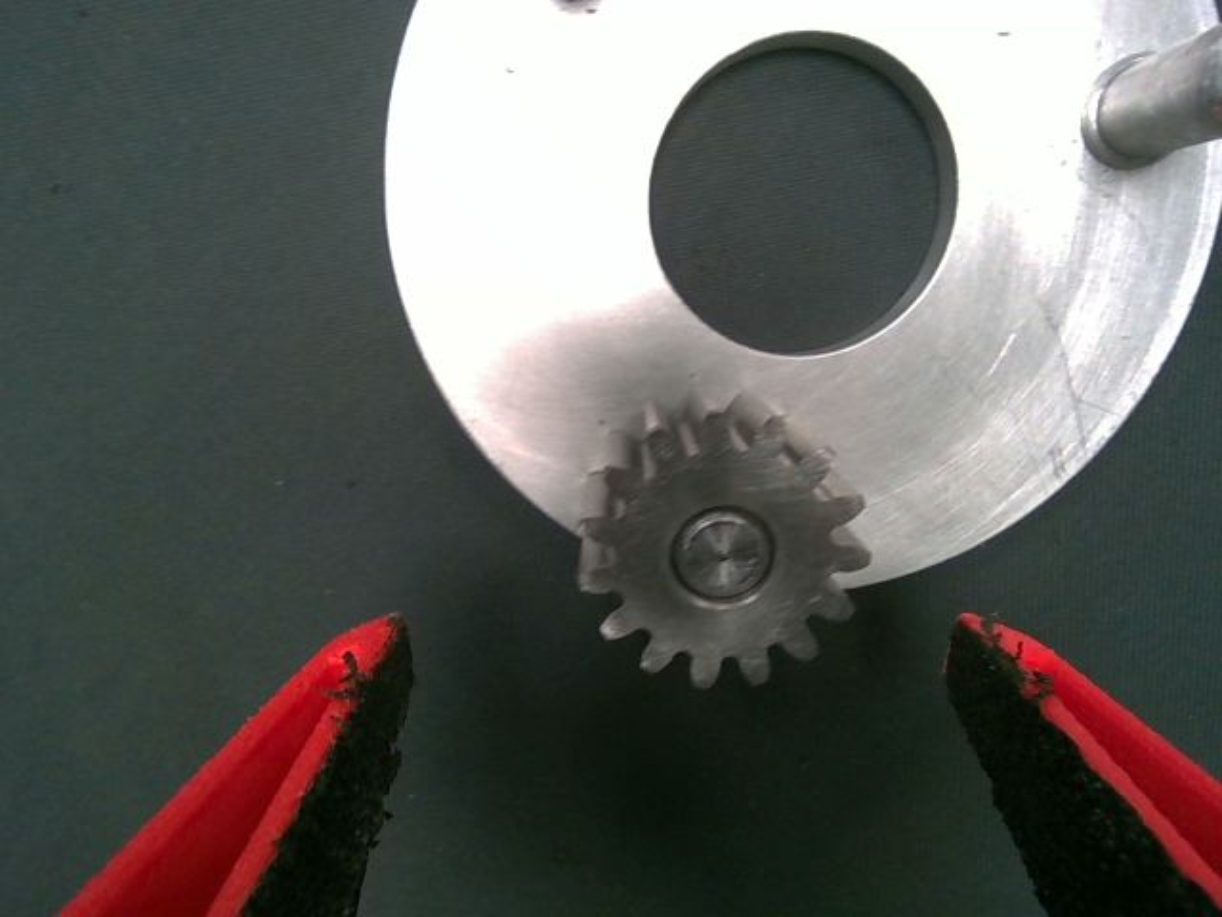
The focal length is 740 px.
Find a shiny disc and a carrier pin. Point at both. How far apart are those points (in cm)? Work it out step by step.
Shiny disc: at (556, 344), depth ≈ 12.6 cm
Carrier pin: at (724, 551), depth ≈ 10.3 cm
Gap across the image ≈ 4.1 cm
Depth gap = 12.6 − 10.3 = 2.3 cm
Total distance = √(gap across the image² + depth gap²) = √(4.1² + 2.3²) = 4.7 cm
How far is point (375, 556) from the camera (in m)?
0.14
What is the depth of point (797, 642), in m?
0.11
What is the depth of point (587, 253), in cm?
12.3
